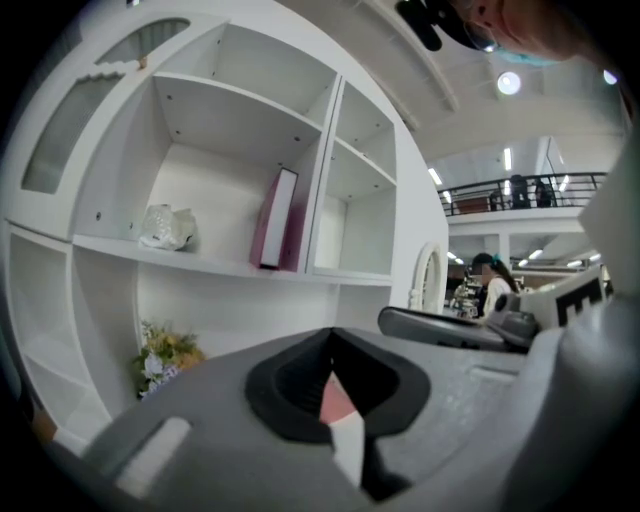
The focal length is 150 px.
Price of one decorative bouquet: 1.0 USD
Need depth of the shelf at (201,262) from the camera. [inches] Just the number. 6.8
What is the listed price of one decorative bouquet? 1.0 USD
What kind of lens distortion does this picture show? Strong fisheye distortion with dark corners
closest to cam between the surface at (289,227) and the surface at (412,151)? surface at (289,227)
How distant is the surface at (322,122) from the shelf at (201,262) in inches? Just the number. 14.8
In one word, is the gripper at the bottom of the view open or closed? Closed
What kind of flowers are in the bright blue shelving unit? The shelving unit is white, not bright blue, and it holds a bunch of yellow, white and purple flowers.
